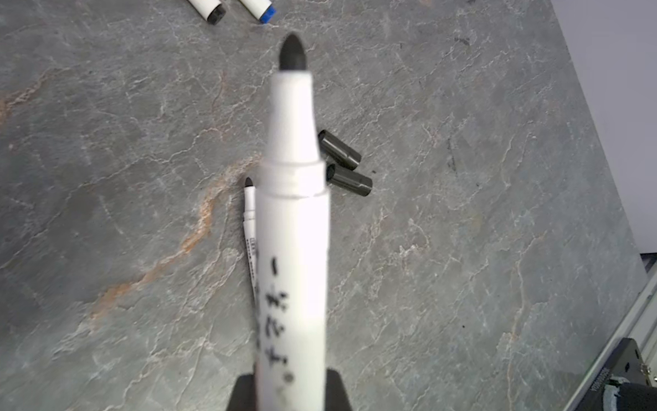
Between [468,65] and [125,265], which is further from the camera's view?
[468,65]

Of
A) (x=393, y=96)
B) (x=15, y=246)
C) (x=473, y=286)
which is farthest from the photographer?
(x=473, y=286)

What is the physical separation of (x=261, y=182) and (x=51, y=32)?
0.194 m

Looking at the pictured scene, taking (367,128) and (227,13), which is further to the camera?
(367,128)

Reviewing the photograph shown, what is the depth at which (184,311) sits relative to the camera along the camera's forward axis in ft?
0.653

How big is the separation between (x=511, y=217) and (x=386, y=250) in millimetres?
180

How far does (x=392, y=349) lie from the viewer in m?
0.285

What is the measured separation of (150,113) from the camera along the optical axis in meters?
0.202

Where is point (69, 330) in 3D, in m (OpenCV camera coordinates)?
(-0.123, 0.055, 0.165)

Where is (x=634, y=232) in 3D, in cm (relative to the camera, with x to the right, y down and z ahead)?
(47.2, 3.6, 66.0)

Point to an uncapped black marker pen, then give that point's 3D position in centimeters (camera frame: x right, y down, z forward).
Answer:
(293, 231), at (-0.6, 0.4, 6.3)

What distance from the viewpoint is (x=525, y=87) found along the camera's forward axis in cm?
48.2

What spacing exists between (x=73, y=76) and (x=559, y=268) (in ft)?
1.590

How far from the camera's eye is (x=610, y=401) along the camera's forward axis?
432 mm

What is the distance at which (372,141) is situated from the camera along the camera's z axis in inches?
12.12

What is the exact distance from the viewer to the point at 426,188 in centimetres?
33.7

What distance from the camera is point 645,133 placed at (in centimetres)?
60.3

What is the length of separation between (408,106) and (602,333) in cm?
35.5
